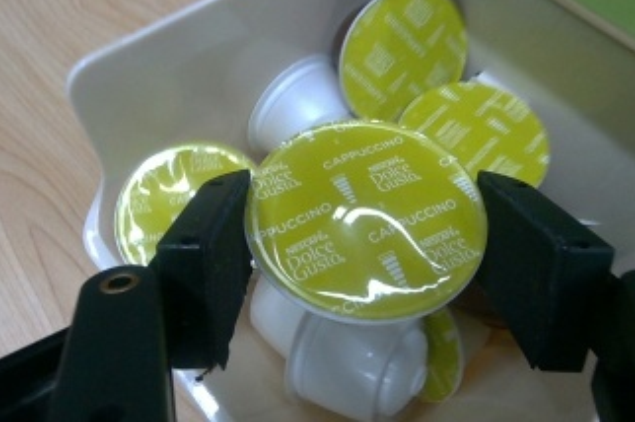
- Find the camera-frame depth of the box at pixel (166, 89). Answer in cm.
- 13.4 cm.
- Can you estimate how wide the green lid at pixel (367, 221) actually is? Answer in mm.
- Somewhere near 47 mm.
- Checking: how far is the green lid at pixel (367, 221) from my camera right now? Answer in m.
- It's about 0.083 m away.
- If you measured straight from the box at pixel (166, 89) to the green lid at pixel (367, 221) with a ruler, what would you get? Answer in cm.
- Estimated: 8.5 cm.
